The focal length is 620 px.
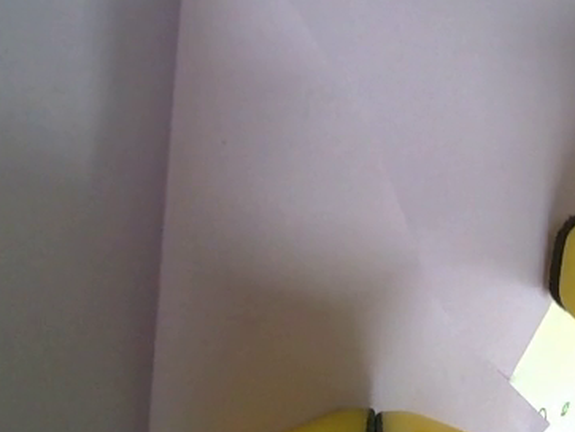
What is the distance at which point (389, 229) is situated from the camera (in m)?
0.10

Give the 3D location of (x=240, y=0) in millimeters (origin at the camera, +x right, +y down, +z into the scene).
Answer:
(-6, -28, 81)

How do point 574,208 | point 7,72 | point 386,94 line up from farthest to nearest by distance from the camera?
point 574,208 > point 386,94 > point 7,72

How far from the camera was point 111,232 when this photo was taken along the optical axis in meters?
0.08

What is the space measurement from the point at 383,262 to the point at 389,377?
19 millimetres

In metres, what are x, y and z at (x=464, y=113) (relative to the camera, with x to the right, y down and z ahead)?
(0.029, -0.017, 0.099)

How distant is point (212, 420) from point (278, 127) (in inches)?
1.59

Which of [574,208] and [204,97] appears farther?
[574,208]

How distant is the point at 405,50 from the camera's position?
0.09 meters

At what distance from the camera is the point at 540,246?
4.29 inches

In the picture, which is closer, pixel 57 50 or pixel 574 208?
pixel 57 50

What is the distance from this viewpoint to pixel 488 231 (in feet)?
0.34

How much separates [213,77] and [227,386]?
41 millimetres

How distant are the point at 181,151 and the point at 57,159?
14 mm

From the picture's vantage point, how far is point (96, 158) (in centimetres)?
7.5

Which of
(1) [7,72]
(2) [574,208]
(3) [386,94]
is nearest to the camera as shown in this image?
(1) [7,72]

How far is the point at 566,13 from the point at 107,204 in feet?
0.28

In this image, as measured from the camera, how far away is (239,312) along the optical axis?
0.280ft

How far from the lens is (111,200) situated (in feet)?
0.25

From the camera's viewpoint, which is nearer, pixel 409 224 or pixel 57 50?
pixel 57 50

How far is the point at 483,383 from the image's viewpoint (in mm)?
106

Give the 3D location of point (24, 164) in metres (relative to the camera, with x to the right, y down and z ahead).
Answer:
(-0.029, -0.006, 0.072)

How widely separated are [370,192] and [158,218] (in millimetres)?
32
